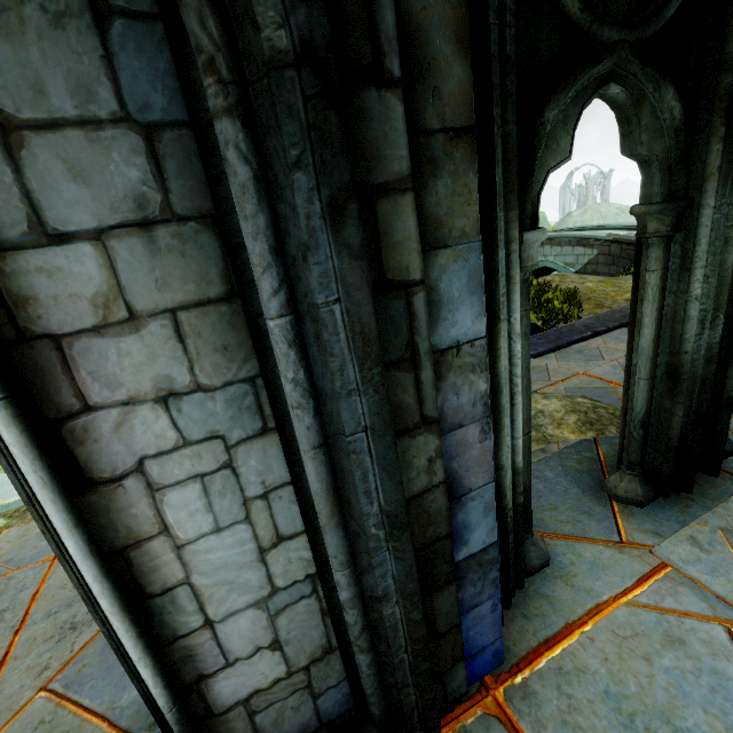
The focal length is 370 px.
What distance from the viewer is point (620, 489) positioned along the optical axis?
2914 mm

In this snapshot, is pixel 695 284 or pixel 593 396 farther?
pixel 593 396

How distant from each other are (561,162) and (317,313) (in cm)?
157

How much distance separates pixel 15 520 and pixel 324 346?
5623mm

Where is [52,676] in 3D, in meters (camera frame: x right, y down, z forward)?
(-2.03, 2.00, 2.37)

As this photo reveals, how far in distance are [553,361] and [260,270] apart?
5706mm

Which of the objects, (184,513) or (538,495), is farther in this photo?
(538,495)

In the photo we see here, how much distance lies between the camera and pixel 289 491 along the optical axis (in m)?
1.30

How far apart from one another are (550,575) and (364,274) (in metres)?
2.52

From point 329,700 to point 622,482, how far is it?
2.61 metres

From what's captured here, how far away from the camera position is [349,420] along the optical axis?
119 cm

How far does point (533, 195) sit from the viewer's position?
1799 millimetres

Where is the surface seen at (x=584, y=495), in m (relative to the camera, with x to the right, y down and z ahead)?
(1.82, 1.08, 3.06)

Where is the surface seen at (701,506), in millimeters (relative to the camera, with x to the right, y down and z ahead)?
(2532, 1060, 2770)

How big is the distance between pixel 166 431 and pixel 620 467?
3.57m

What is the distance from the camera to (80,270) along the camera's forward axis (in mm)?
908

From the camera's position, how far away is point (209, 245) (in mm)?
1002

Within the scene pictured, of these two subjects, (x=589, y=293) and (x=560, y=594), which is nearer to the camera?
(x=560, y=594)

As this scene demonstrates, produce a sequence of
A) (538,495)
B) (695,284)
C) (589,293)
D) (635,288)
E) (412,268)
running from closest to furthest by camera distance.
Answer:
(412,268)
(695,284)
(635,288)
(538,495)
(589,293)

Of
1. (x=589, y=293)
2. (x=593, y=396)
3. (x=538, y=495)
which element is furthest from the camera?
(x=589, y=293)

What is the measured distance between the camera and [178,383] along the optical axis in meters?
1.06

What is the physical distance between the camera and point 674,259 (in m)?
2.36

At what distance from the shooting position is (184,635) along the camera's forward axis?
4.20 ft
